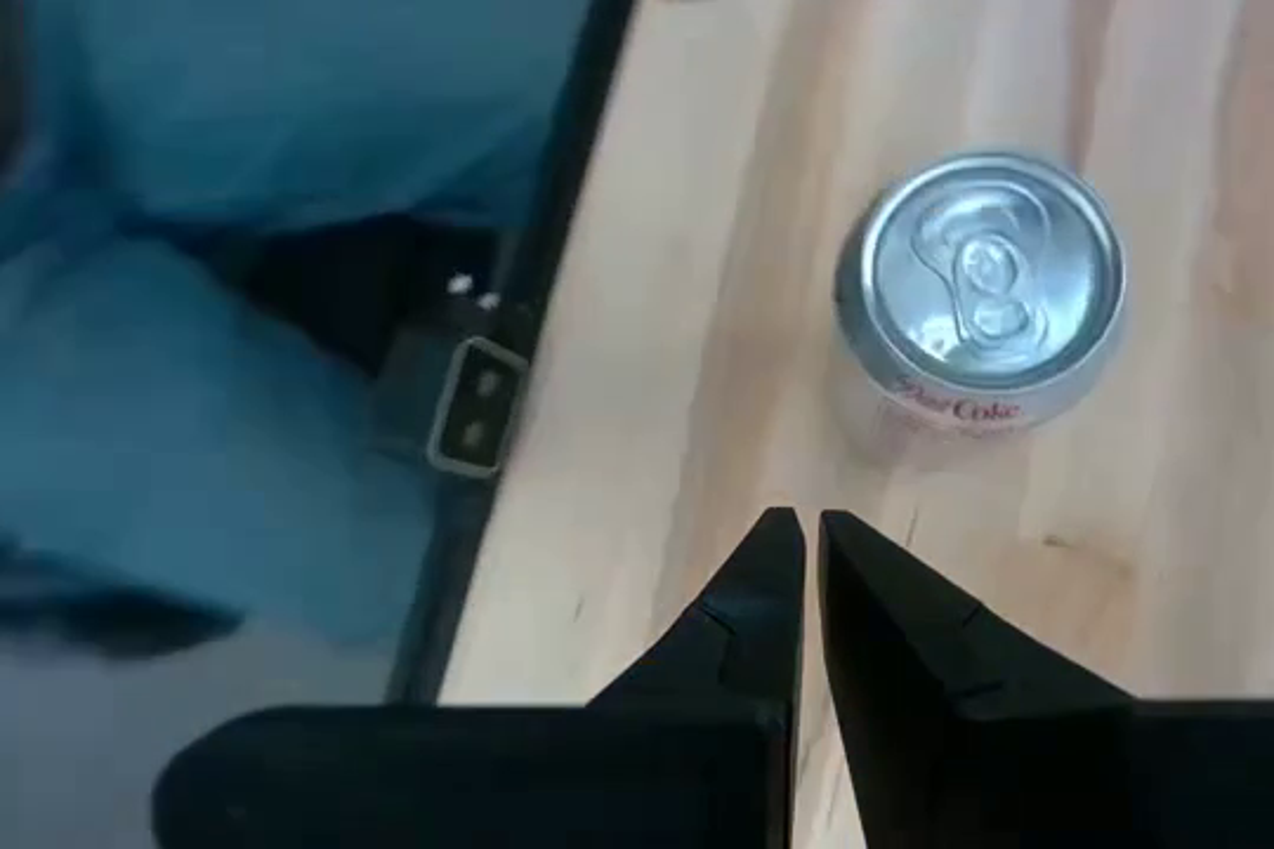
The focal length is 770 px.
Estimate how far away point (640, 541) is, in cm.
28.1
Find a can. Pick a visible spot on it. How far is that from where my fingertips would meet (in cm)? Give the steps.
Where the fingertips would meet: pixel (822, 548), depth ≈ 10.9 cm
Can: pixel (977, 281), depth ≈ 15.9 cm
Forward = object depth − fingertip depth = 15.9 − 10.9 = 5.0 cm
Right of the fingertips ≈ 3.7 cm
Down from the fingertips ≈ -4.7 cm
Straight-line distance = √(forward² + right² + down²) = √(5.0² + 3.7² + (-4.7)²) = 7.8 cm
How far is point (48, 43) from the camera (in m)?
0.353
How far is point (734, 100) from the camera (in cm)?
30.4
